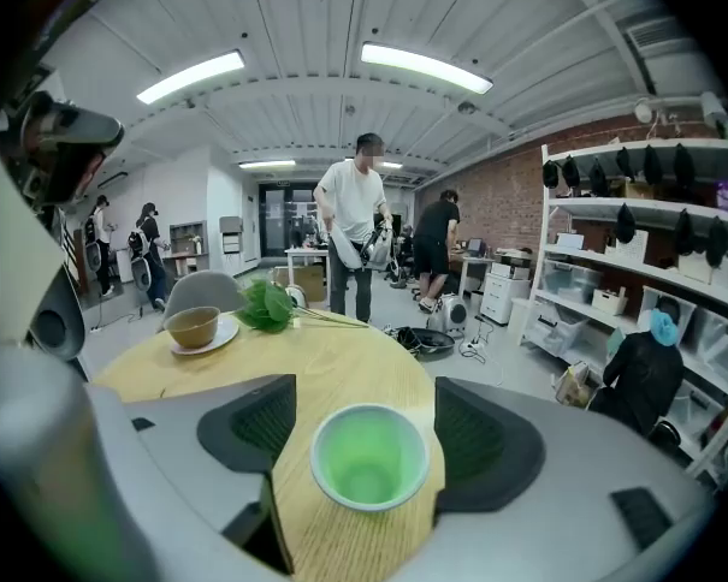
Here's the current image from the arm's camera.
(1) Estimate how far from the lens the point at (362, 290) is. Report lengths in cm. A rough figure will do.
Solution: The camera sees the point at (362, 290) at a depth of 173cm.
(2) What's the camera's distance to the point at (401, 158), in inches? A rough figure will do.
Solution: The z-distance from the camera to the point at (401, 158) is 134in.
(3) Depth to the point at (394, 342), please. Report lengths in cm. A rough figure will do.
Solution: From the lens, the point at (394, 342) is about 36cm away.
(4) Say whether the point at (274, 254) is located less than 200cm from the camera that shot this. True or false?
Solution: false
